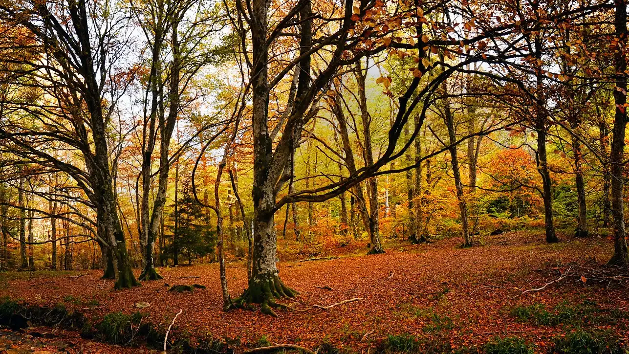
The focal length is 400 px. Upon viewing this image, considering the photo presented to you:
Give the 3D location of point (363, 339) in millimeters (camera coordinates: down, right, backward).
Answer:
(2728, 778, -6844)

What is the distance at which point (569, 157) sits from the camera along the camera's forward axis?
1242cm

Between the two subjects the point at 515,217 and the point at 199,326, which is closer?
the point at 199,326

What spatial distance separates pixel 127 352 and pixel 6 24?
35.1ft

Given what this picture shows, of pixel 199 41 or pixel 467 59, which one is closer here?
pixel 467 59

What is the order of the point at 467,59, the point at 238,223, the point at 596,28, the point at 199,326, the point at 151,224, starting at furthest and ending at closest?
the point at 238,223 → the point at 151,224 → the point at 596,28 → the point at 199,326 → the point at 467,59

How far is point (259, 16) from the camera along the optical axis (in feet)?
29.8

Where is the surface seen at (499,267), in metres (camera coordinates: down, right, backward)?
(2.29, 4.56, -10.80)

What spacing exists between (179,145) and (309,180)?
9.90 metres

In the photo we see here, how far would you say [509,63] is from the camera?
3.96 meters

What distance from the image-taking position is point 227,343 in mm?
7260

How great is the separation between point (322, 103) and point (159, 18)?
1179 centimetres

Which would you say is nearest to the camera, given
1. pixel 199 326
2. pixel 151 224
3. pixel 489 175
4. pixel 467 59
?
pixel 467 59

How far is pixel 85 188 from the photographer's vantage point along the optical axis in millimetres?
12184

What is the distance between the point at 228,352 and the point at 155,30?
1355 centimetres

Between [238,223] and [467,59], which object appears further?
[238,223]

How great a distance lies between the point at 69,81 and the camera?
39.2 feet

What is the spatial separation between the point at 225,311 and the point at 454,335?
462 cm

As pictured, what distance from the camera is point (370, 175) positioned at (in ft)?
20.1

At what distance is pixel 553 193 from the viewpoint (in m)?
22.5

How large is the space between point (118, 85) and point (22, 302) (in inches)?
366

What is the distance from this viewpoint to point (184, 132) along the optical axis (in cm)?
2264

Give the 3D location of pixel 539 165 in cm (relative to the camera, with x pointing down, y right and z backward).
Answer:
(-33, 723, -1433)
